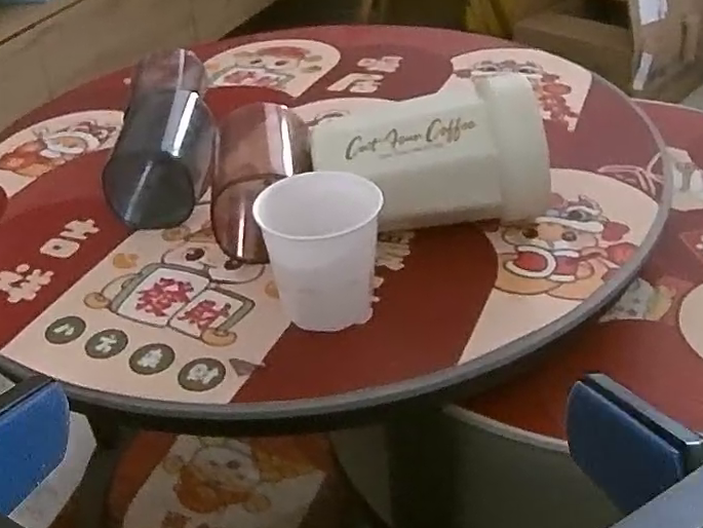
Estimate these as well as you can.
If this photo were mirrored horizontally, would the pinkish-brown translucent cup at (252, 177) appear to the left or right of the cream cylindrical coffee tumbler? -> right
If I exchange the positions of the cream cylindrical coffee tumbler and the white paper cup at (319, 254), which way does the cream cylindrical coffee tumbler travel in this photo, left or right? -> left
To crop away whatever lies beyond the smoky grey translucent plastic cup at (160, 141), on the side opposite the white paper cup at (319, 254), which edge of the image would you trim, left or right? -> left
